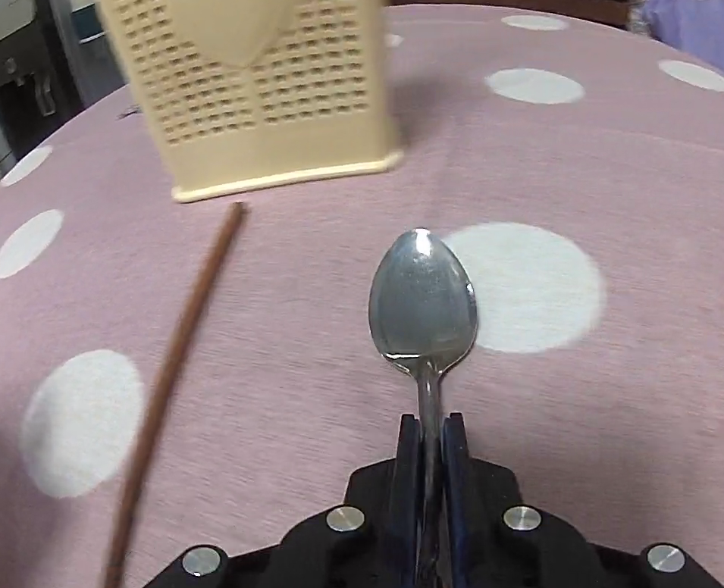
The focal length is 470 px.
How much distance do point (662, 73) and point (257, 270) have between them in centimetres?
36.2

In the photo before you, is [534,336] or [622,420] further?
[534,336]

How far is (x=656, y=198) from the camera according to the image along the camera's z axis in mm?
194

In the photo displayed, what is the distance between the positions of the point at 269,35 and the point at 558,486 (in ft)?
0.68

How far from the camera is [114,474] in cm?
14.2

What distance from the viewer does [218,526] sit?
0.409ft

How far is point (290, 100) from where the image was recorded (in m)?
0.21

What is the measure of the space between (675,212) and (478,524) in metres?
0.19

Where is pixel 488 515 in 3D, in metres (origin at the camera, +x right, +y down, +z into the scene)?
(0.022, 0.041, 0.076)

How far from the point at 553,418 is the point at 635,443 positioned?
0.03 m

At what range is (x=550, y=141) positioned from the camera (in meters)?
0.24

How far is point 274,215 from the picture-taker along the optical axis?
0.743 ft

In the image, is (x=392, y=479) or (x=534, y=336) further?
(x=534, y=336)

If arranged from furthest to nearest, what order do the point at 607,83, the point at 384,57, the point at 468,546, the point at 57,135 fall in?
the point at 57,135 → the point at 607,83 → the point at 384,57 → the point at 468,546

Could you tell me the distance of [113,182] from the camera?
0.972ft

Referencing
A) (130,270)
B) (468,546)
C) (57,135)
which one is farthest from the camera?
(57,135)

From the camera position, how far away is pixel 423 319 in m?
0.15

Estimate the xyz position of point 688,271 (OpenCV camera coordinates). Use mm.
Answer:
(134, -11, 159)

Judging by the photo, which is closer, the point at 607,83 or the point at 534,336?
the point at 534,336

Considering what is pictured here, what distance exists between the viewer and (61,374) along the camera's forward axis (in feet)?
0.59

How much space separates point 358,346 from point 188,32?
160 mm

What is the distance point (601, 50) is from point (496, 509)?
426mm

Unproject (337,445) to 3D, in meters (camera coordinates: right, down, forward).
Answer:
(-0.008, 0.046, 0.138)
